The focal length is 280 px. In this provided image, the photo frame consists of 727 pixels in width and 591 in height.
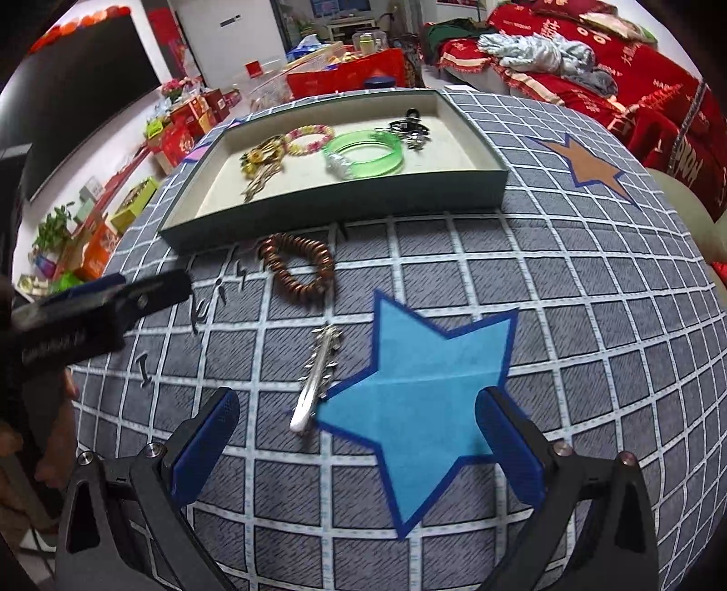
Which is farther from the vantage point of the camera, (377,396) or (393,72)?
(393,72)

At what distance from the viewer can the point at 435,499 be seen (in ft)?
0.35

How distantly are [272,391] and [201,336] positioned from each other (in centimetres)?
7.1

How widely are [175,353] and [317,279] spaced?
0.385 ft

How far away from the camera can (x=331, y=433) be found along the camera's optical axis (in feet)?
0.43

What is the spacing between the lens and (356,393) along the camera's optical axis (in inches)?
5.52

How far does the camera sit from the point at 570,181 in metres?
0.20

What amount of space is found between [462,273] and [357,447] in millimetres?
119

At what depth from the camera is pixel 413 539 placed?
9.8 cm

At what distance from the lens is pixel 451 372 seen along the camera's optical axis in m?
0.14

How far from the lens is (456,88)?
1.22 m

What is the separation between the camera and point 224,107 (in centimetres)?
206.6

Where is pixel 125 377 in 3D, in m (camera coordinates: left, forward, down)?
(0.189, 0.166, 0.054)

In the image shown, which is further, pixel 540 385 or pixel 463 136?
pixel 463 136

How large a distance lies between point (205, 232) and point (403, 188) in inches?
6.25

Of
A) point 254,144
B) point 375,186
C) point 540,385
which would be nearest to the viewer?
point 540,385

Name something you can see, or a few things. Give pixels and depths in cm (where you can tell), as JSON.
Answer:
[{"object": "silver hair clip", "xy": [316, 378], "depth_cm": 14.1}, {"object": "copper coil hair tie", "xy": [298, 264]}, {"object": "green bangle", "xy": [364, 155]}, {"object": "shallow grey-green tray", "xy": [346, 218], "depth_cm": 20.2}, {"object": "pink-yellow bead bracelet", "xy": [309, 139]}]

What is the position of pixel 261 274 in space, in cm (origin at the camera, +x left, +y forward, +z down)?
(6.7, 19.0, -2.5)
